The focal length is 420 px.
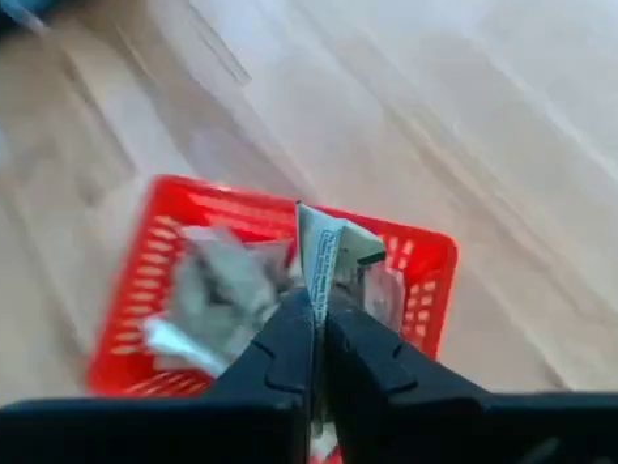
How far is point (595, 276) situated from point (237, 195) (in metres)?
0.196

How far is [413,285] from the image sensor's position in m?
0.219

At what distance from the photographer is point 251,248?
0.791ft

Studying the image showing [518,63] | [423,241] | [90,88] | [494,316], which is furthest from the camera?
[90,88]

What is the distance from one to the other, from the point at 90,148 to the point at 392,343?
0.976 feet

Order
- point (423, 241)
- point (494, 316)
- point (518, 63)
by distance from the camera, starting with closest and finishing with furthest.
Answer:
point (423, 241) → point (494, 316) → point (518, 63)

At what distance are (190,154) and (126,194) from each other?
0.053 meters

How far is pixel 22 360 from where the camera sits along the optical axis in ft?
0.874

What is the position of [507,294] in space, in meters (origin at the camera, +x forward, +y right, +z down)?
(0.239, 0.108, 0.034)

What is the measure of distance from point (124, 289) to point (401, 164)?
17.7 centimetres

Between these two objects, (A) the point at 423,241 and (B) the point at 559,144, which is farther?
(B) the point at 559,144

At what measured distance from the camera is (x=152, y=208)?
0.221m

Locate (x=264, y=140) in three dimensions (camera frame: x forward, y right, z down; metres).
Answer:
(0.284, -0.030, -0.061)

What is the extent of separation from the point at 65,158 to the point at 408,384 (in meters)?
0.319

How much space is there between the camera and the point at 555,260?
240 millimetres

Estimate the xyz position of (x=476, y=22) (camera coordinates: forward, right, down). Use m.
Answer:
(0.284, 0.109, -0.137)

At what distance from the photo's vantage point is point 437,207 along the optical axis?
0.257 meters

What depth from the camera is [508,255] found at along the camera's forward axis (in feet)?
0.802

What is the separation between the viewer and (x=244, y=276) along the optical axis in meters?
0.226

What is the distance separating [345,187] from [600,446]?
0.234 meters

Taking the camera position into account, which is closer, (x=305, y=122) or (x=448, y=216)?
(x=448, y=216)

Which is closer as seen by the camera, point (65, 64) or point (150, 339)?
point (150, 339)

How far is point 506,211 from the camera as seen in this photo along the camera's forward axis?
25.1cm
